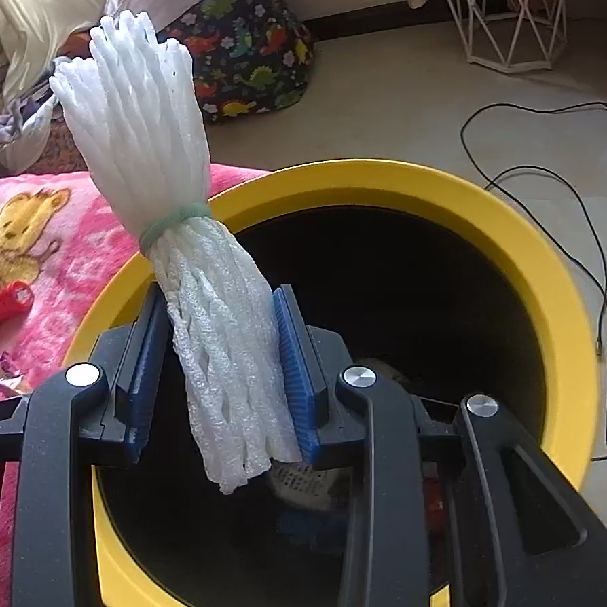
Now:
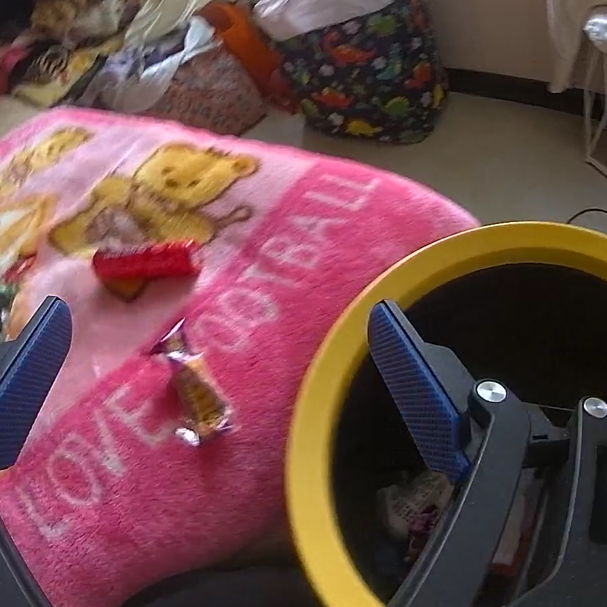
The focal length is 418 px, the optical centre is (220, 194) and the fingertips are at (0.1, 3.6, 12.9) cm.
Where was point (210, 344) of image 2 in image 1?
[35, 366]
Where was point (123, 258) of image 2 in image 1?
out of view
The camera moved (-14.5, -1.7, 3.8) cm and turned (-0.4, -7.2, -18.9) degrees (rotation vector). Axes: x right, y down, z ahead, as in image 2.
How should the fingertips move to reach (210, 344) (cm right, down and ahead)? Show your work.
In image 1: (35, 366)
Lens distortion: too large to triangulate
Estimated depth ≈ 28.1 cm
Right of the camera ≈ -0.7 cm
Down from the camera ≈ 10.6 cm
Offset = (right, down, depth) − fingertips = (-0.7, 10.6, 28.1) − (0.1, 3.6, 12.9) = (-0.8, 7.0, 15.2) cm
Is that point where the fingertips would close? no
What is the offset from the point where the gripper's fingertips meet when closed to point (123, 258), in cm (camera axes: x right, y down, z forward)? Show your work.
In image 1: out of view, so can't triangulate
Estimated depth ≈ 34.9 cm
Right of the camera ≈ -8.3 cm
Down from the camera ≈ 5.5 cm
Offset = (right, down, depth) − fingertips = (-8.3, 5.5, 34.9) − (0.1, 3.6, 12.9) = (-8.4, 1.9, 22.0) cm
Is that point where the fingertips would close? no
